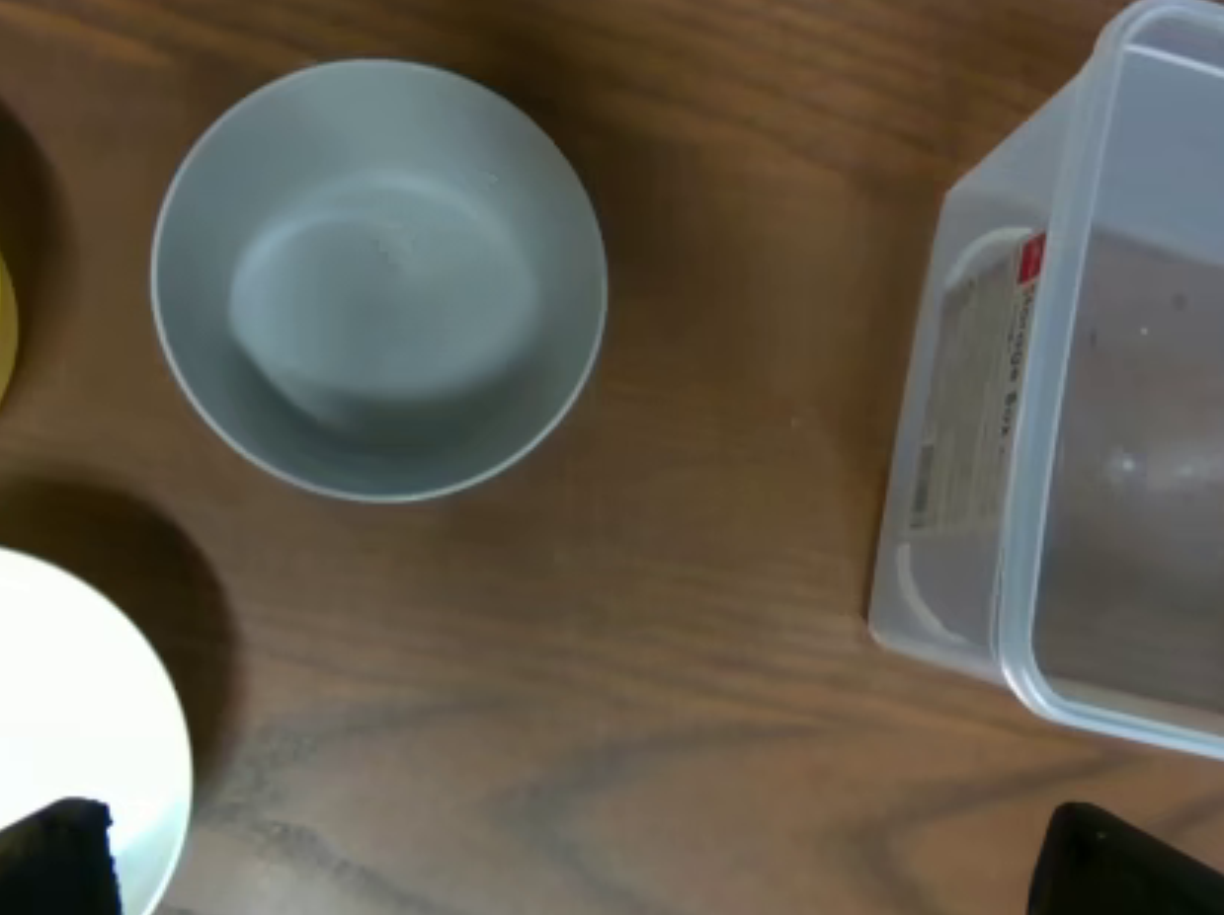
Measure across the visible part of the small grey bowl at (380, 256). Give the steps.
Real size ~ 12.0 cm
Opposite edges: (219, 121), (537, 439)
Size in the image = sqrt((537 - 219)**2 + (439 - 121)**2) = 450 px
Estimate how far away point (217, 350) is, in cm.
27.4
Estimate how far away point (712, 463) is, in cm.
31.4
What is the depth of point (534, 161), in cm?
27.1
